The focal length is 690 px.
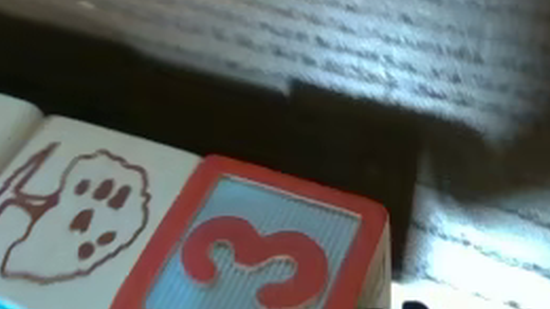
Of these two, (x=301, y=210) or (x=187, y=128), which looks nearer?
(x=301, y=210)

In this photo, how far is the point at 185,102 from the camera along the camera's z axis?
125mm

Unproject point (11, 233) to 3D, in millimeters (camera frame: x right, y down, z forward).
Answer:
(-39, 12, 110)

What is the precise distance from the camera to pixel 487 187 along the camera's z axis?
0.346 ft

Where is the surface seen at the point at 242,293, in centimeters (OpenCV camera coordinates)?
(-0.4, 1.8, 9.5)

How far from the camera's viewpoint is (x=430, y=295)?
0.118 metres

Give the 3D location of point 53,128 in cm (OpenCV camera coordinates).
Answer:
(-3.7, -0.5, 12.3)

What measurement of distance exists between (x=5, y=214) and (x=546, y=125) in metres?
0.084

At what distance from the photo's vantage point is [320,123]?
0.115 meters

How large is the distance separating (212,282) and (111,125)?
1.95 inches

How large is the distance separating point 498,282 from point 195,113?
6.0cm

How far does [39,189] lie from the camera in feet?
0.377

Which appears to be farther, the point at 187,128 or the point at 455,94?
the point at 187,128

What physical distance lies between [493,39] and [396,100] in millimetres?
18

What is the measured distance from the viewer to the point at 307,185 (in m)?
0.104

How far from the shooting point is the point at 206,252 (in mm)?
100

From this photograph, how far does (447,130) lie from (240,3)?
0.039 meters

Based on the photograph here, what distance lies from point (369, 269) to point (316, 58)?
3.6 centimetres

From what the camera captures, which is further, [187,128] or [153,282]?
[187,128]

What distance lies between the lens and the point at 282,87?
4.54 inches

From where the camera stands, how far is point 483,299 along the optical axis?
0.374 feet
